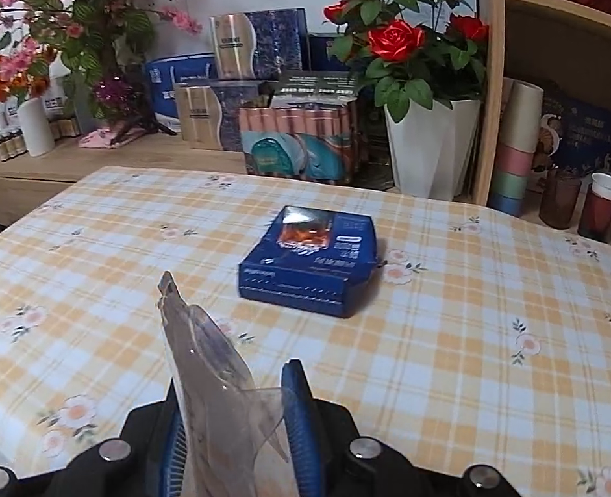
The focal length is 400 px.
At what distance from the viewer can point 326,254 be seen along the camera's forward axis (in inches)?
18.50

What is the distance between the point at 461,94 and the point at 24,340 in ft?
2.270

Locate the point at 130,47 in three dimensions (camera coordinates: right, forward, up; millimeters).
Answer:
(-513, 1043, 640)

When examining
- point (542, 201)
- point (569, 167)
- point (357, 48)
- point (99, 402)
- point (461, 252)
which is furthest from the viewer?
point (569, 167)

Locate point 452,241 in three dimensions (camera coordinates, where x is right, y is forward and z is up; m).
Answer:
(0.203, 0.527, 0.012)

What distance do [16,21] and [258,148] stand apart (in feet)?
2.764

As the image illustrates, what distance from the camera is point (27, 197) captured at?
1.025 meters

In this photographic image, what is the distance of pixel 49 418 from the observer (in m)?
0.280

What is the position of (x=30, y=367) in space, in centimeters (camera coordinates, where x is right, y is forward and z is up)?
(-28.1, 32.9, -12.2)

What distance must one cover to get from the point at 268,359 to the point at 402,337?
0.433 feet

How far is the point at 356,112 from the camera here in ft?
2.282

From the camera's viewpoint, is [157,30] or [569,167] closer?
[569,167]

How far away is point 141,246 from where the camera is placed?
1.713 ft

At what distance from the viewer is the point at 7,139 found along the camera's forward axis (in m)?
1.092

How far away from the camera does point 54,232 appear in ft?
1.850

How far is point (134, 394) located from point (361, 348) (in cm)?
21.3

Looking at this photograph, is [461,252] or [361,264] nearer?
[361,264]

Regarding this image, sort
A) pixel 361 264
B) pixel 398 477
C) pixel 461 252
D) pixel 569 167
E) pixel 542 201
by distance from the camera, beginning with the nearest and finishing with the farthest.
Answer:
pixel 398 477, pixel 361 264, pixel 461 252, pixel 542 201, pixel 569 167

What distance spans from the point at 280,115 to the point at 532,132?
1.390ft

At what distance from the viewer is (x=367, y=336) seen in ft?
1.248

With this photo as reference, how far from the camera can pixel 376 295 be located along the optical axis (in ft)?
1.416

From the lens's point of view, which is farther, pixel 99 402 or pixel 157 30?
pixel 157 30

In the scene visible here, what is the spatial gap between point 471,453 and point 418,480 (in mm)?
258
